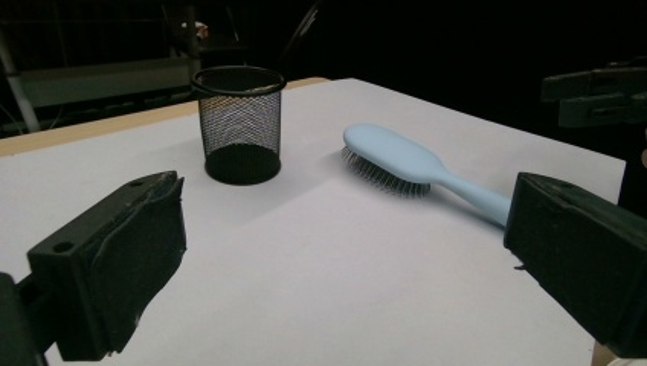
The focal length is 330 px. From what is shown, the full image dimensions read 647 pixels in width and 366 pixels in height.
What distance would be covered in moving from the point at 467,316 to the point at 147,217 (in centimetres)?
22.7

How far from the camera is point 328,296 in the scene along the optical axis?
23.3cm

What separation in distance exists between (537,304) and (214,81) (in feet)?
1.09

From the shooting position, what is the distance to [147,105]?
1943 millimetres

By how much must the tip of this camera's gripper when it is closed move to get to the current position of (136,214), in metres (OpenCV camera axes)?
(-0.049, 0.005, -0.042)

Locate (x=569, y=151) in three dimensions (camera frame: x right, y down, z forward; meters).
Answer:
(0.387, -0.049, 0.516)

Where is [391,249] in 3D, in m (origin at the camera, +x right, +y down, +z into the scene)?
(0.057, 0.056, 0.280)

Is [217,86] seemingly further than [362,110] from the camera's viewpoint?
No

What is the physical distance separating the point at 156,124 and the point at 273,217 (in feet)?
0.82

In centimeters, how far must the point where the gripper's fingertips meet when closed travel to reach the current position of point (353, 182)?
25.5

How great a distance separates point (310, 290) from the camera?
0.24 meters

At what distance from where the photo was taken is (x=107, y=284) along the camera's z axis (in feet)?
0.20

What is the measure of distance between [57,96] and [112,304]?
5.771ft

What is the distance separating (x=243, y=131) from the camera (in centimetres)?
30.7

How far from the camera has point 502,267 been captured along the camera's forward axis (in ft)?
0.90

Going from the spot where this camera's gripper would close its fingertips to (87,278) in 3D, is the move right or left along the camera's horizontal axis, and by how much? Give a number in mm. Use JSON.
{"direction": "left", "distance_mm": 50}

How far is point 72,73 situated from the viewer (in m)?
1.40

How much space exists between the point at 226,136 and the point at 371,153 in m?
0.15

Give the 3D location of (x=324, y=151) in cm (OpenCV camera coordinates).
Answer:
(0.1, -4.0, 41.9)

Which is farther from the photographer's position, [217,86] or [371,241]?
[217,86]

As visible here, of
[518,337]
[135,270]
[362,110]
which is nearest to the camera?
[135,270]

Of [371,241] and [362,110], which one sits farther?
[362,110]

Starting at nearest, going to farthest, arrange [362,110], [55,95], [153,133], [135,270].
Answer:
[135,270], [153,133], [362,110], [55,95]

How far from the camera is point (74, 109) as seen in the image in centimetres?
169.6

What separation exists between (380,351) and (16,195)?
0.33m

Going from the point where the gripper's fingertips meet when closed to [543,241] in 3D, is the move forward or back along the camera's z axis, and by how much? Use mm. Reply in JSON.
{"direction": "back", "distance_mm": 32}

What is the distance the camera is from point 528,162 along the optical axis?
0.46m
